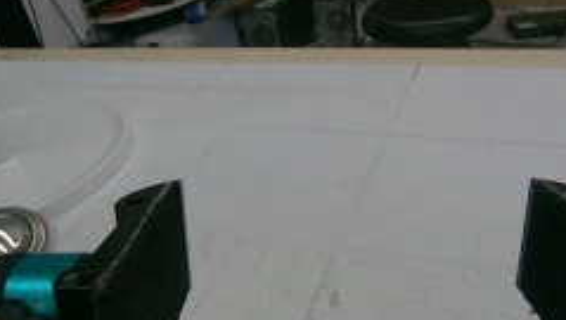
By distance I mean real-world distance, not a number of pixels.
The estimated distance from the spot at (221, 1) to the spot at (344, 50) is 301 cm.
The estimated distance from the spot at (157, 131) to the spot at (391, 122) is 20 cm.
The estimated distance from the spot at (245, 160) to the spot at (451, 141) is 15 cm.
